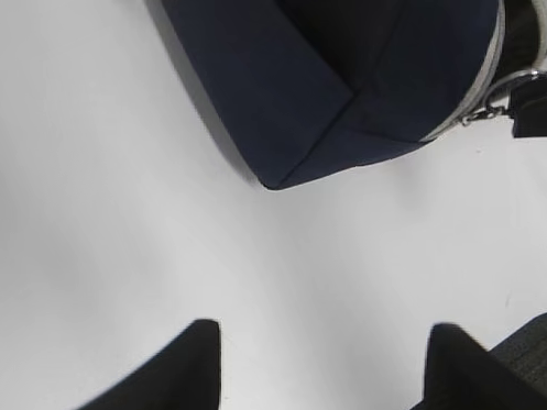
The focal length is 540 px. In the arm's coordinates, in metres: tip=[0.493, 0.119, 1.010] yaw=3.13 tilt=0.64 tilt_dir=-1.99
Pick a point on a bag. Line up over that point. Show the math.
Bag: at (324, 87)
Where the gripper would land: (217, 369)
Error right in the picture ≈ 0.029 m
Error up in the picture ≈ 0.129 m
Picture right, in the arm's axes = (cos(yaw), sin(yaw)) = (cos(3.13), sin(3.13)) = (-1.000, 0.012)
Picture up, in the arm's axes = (-sin(yaw), cos(yaw)) = (-0.012, -1.000)
Move = error right · picture right + error up · picture up = 0.029 · (-1.000, 0.012) + 0.129 · (-0.012, -1.000) = (-0.031, -0.129) m
Goal = tip + move = (0.493, 0.119) + (-0.031, -0.129) = (0.462, -0.010) m
Length of the move = √((-0.031)² + (-0.129)²) = 0.133 m
Lined up before moving (within 0.02 m)? 0.133 ≥ 0.02, so no
